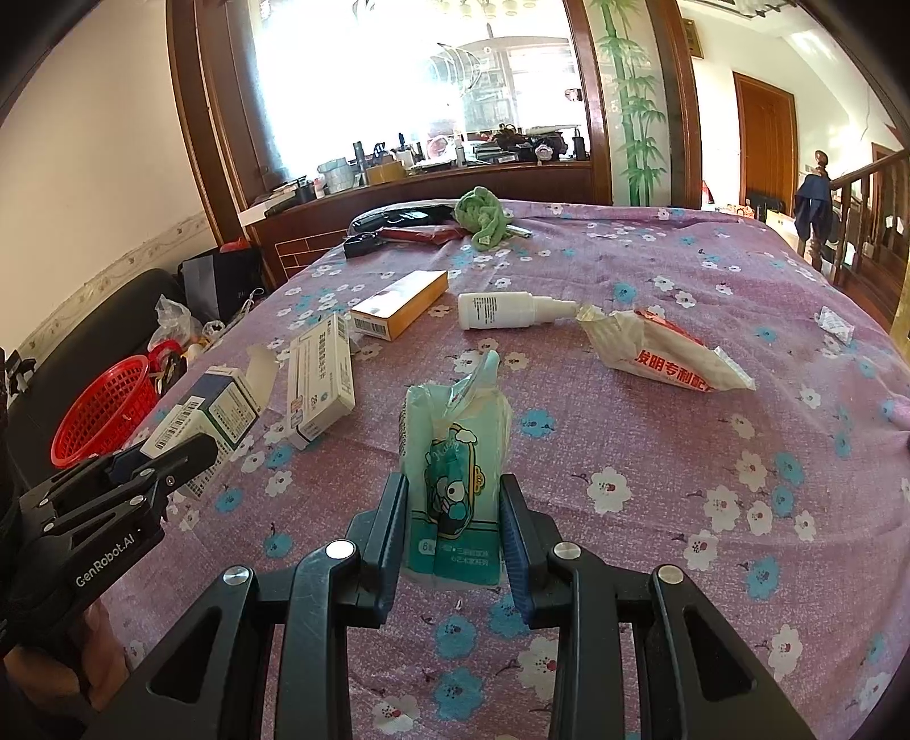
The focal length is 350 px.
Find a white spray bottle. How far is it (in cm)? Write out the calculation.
Location: (512, 309)
Edge pixels: (518, 291), (519, 328)
Apparent span = √((519 - 518)² + (328 - 291)²) = 37 px
Actual span ≈ 3.0 cm
Distance = focal length × actual span / apparent span = 350 × 3.0 / 37 = 28.4 cm
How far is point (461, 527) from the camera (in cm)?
10.3
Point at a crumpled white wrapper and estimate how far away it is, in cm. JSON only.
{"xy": [660, 349], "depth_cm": 18.8}
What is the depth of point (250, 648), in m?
0.049
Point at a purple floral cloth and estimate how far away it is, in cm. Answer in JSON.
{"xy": [654, 433], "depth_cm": 17.4}
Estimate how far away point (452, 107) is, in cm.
76.7
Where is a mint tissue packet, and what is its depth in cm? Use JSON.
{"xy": [455, 456], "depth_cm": 11.0}
